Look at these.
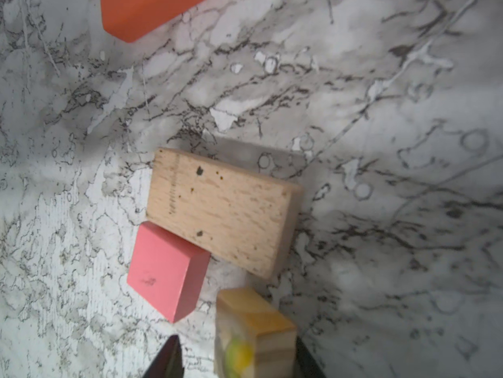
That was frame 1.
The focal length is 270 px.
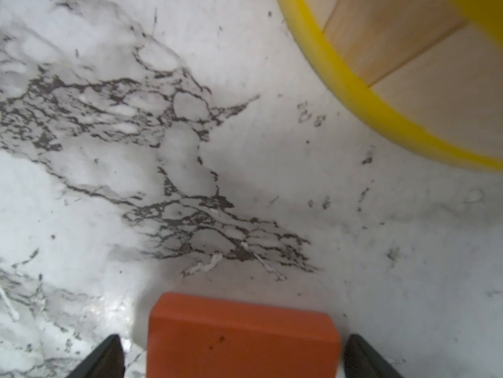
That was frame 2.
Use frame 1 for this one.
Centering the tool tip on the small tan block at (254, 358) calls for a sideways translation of 0.006 meters right.
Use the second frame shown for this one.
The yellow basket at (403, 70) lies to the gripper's right.
